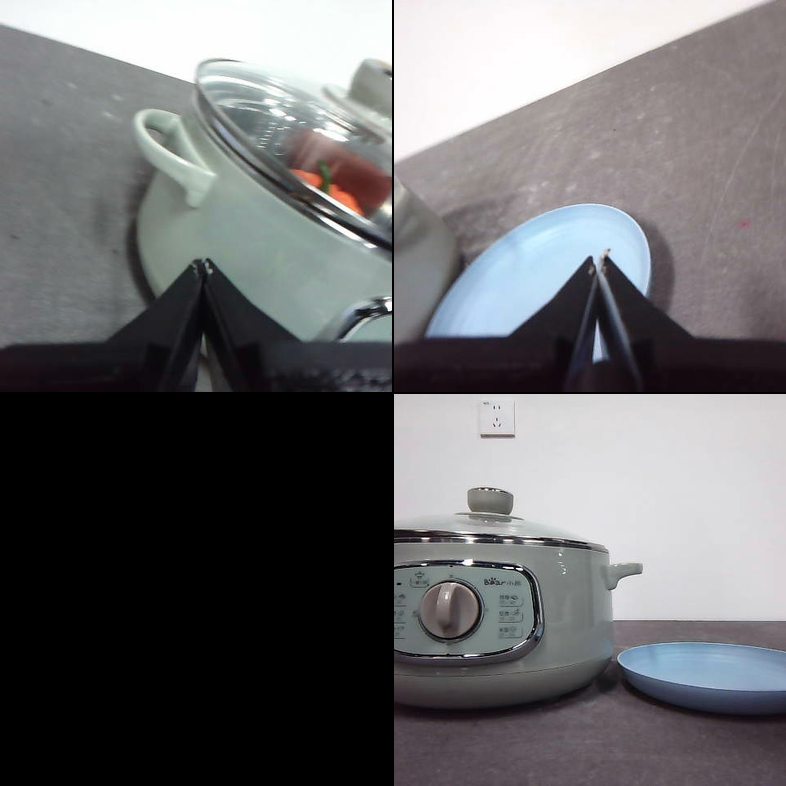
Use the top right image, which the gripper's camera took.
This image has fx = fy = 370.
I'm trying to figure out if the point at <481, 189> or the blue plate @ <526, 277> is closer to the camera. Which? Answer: the blue plate @ <526, 277>
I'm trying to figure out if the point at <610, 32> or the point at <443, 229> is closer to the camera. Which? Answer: the point at <443, 229>
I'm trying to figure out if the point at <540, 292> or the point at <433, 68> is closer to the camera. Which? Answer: the point at <540, 292>
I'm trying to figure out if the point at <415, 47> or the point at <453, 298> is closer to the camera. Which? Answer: the point at <453, 298>
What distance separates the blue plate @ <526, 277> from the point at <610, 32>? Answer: 539 mm
